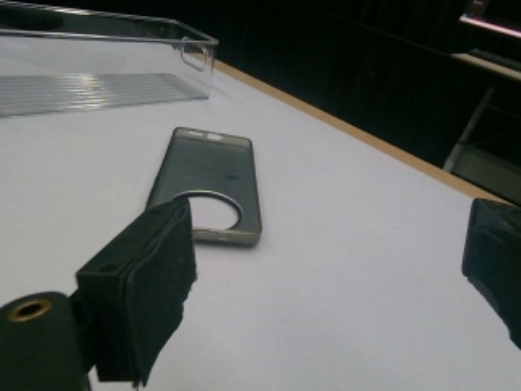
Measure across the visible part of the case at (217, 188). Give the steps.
Physical size ~ 8.4 cm
Edge pixels: (156, 178), (258, 195)
Size in pixels = sqrt((258 - 156)**2 + (195 - 178)**2) = 103 px
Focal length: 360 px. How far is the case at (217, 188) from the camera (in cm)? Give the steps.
Depth = focal length * physical size / size in pixels = 360 * 8.4 / 103 = 29.4 cm
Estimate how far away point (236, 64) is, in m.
1.58
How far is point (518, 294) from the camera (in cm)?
7.8
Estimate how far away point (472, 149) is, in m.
1.63
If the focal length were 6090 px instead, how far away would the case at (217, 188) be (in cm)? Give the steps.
Depth = focal length * physical size / size in pixels = 6090 * 8.4 / 103 = 496.7 cm
